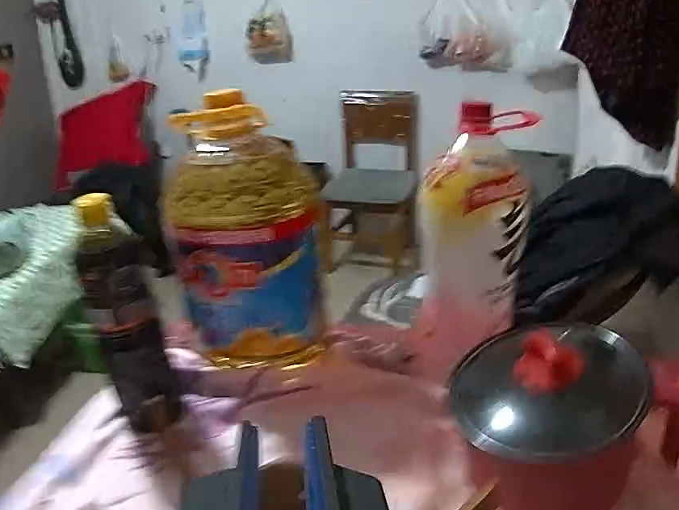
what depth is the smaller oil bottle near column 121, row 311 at It's roughly 47.0 cm from the lens.
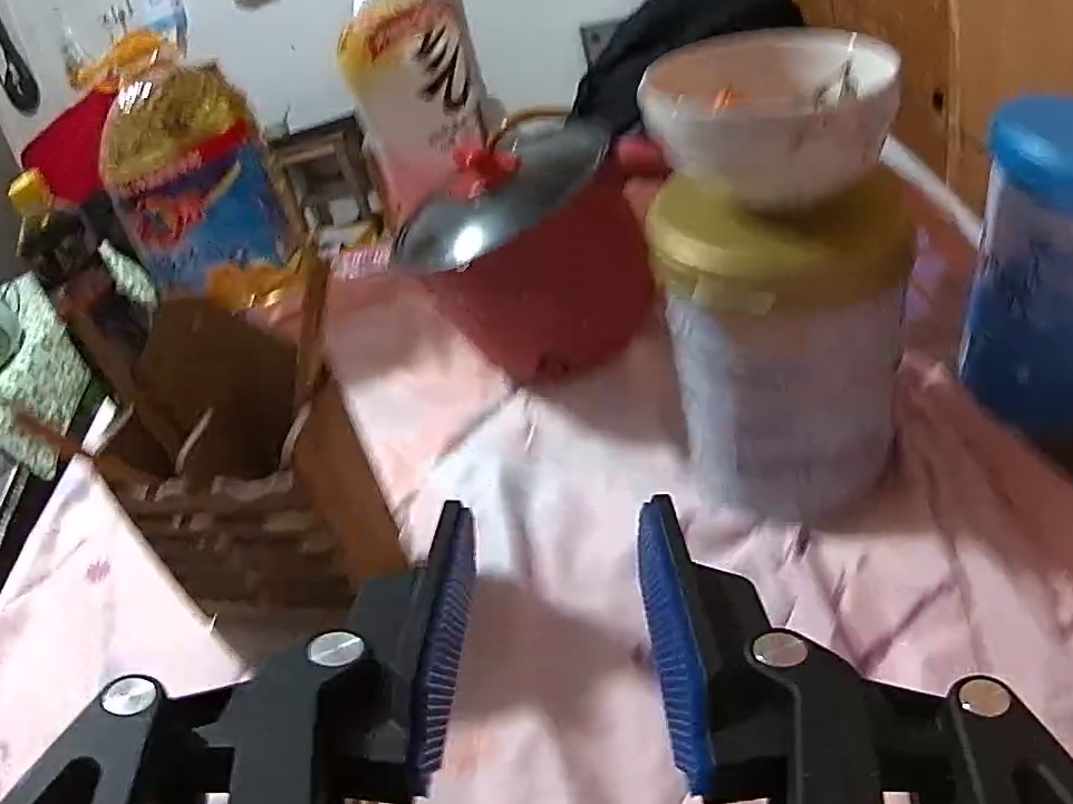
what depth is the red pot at It's roughly 41.2 cm from the lens.
